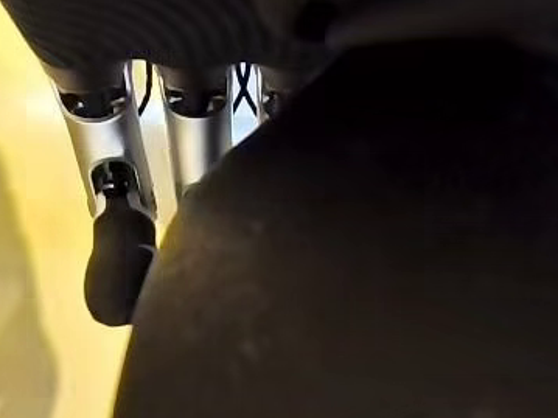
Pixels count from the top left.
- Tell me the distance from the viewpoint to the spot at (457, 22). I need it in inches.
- Depth: 2.3 inches.
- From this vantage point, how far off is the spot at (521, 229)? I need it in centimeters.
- About 5.0 centimeters from the camera.
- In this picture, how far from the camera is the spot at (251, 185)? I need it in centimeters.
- Approximately 6.3 centimeters.
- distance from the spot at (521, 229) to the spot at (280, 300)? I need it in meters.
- It's about 0.024 meters.
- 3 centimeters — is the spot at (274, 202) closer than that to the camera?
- No
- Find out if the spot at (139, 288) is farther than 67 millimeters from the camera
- Yes
